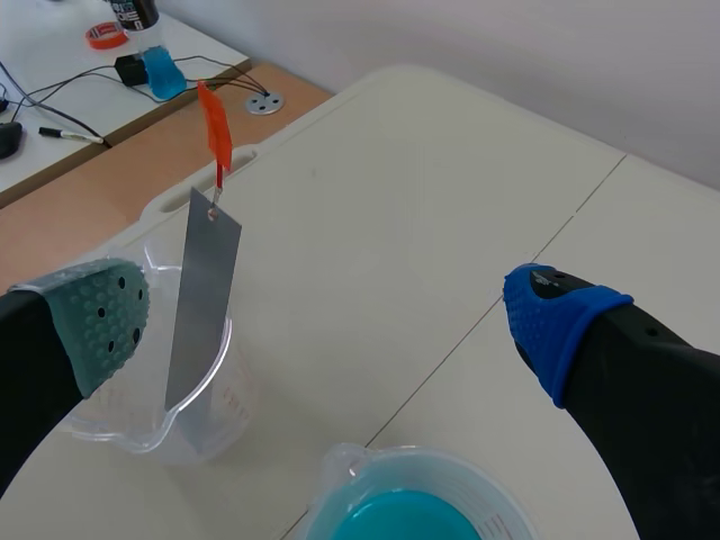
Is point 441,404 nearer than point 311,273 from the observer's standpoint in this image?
Yes

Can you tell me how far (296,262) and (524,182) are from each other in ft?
0.696

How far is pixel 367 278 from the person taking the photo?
1.107ft

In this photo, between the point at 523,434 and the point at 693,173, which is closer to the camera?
the point at 523,434

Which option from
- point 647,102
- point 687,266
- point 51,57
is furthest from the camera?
point 51,57

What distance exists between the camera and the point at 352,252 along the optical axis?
0.353m

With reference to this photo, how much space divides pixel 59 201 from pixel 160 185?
168 mm

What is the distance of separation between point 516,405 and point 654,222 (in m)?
0.204

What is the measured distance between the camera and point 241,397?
0.819ft

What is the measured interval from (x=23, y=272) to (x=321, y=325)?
56.8 centimetres

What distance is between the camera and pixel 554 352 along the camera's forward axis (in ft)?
0.302

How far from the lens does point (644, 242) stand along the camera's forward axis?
34.5cm

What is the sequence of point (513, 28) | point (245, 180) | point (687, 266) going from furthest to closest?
point (513, 28) → point (245, 180) → point (687, 266)

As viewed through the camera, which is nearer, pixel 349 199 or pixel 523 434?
pixel 523 434

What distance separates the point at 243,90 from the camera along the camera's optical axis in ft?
2.883

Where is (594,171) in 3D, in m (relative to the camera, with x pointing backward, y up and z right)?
(-0.392, 0.086, 0.205)

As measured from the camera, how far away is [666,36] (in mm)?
439

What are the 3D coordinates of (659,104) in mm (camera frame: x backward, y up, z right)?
(-482, 182, 326)

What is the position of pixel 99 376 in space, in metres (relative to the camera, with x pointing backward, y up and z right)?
(-0.094, -0.023, -0.058)

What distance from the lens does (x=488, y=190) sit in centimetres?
38.5

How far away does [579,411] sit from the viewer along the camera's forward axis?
0.088m

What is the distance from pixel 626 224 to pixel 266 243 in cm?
29.5

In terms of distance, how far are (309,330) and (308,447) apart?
0.080 m
